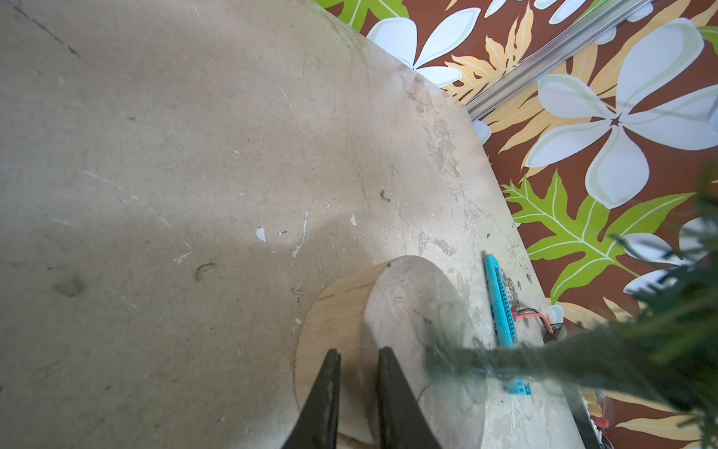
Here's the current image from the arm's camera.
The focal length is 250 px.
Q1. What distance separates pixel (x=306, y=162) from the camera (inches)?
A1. 7.0 inches.

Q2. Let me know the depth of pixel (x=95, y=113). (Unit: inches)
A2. 4.3 inches.

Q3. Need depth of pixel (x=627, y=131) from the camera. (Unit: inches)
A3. 16.4 inches.

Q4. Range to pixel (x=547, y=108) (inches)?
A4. 19.3 inches.

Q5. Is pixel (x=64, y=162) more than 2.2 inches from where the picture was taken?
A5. Yes.

